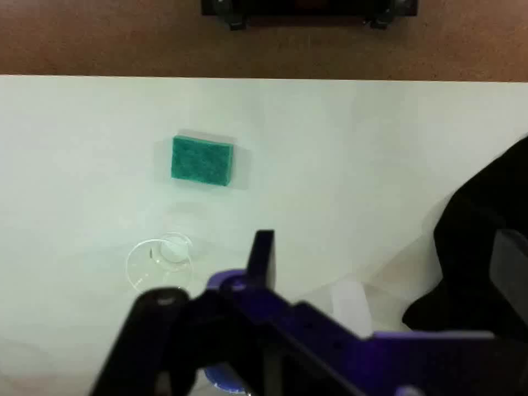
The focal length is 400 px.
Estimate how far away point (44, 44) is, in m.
1.25
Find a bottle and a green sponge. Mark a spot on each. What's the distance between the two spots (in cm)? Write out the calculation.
Bottle: pixel (350, 308), depth ≈ 58.0 cm
Green sponge: pixel (202, 161), depth ≈ 57.9 cm
Offset across the image ≈ 30.0 cm
Depth offset = 58.0 - 57.9 = 0.1 cm
Straight-line distance = sqrt(offset across the image^2 + depth offset^2) = sqrt(30.0^2 + 0.1^2) = 30.0 cm
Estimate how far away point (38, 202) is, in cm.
61.3
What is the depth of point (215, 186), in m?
0.61
